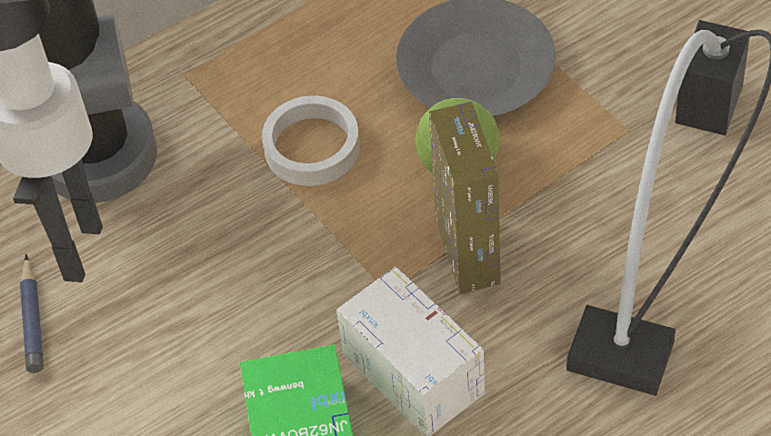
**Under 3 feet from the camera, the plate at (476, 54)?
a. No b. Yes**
a. No

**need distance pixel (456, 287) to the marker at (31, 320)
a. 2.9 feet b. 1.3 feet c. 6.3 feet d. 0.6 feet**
b. 1.3 feet

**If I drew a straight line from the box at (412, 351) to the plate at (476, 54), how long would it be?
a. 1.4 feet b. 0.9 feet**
a. 1.4 feet

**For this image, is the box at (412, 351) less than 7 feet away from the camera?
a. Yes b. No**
a. Yes

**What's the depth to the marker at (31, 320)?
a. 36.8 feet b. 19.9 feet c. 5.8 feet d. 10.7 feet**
c. 5.8 feet

